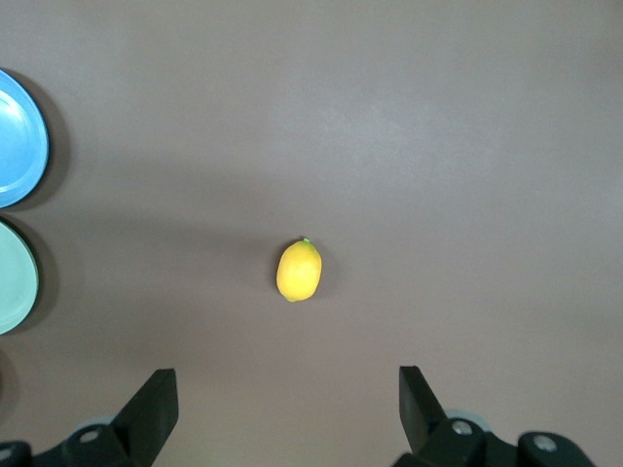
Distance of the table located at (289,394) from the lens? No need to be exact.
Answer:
24 inches
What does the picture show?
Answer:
A yellow lemon lies on a plain grey-beige surface, with a blue and a pale green round dish partly in view at the left and two black gripper fingers at the bottom.
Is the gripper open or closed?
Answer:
It is open.
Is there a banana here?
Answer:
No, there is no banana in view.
